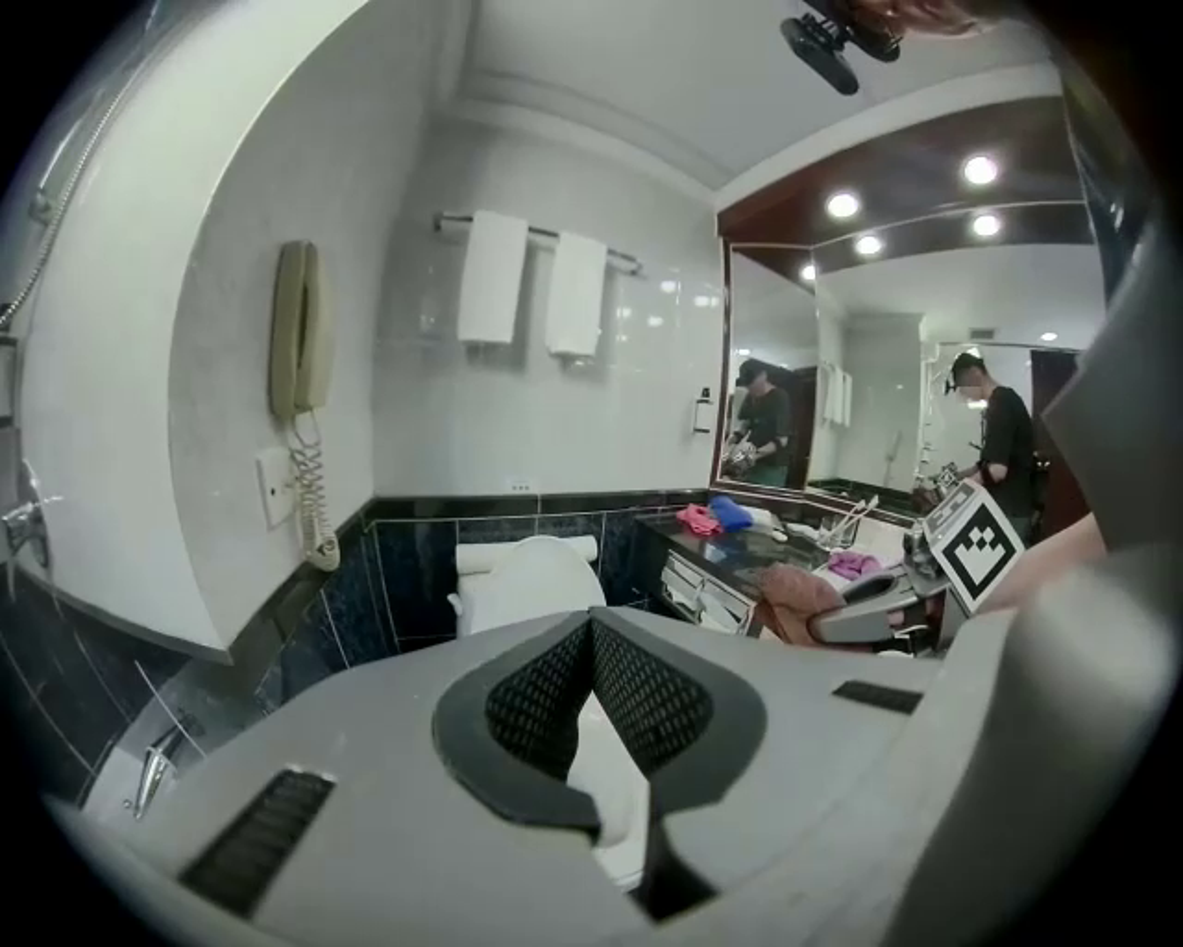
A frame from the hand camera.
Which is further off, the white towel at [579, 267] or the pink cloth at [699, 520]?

pink cloth

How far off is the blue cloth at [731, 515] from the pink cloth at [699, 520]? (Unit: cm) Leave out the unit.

10.7

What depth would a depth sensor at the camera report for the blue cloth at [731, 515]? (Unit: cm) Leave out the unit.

85.7

